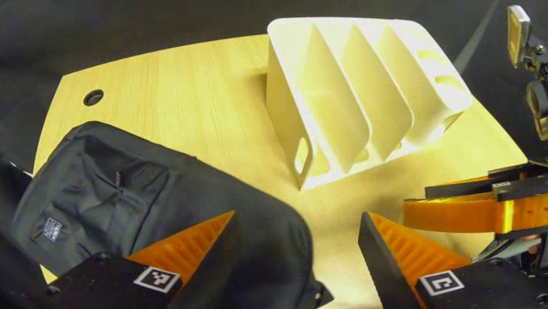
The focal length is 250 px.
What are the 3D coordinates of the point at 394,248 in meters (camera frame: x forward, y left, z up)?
(0.099, -0.054, -0.052)

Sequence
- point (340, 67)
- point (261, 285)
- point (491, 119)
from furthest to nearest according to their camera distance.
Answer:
point (491, 119) > point (340, 67) > point (261, 285)

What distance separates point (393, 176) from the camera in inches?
16.23

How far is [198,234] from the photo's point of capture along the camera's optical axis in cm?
11.9

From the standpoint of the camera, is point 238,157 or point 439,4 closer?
point 238,157

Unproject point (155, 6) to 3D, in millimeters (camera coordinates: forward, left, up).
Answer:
(420, 283, 362)

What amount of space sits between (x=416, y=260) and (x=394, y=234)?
26 millimetres

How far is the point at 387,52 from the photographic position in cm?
41.4

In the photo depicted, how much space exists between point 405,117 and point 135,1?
2.006ft

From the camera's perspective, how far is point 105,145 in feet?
1.11

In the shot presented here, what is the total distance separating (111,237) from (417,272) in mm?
315

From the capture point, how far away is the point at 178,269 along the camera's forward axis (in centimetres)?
8.5

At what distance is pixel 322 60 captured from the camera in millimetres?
371

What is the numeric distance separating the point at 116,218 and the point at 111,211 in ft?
0.04

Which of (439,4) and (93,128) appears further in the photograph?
(439,4)

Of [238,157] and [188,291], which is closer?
[188,291]

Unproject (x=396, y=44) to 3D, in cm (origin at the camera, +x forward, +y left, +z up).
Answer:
(39.1, -23.5, 23.5)

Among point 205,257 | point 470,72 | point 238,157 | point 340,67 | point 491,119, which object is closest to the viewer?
point 205,257

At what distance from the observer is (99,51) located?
0.48 m

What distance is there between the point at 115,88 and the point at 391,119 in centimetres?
60.1

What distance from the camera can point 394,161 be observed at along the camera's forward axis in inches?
16.93

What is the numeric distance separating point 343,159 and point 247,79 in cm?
29.3

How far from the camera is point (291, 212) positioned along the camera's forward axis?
343mm
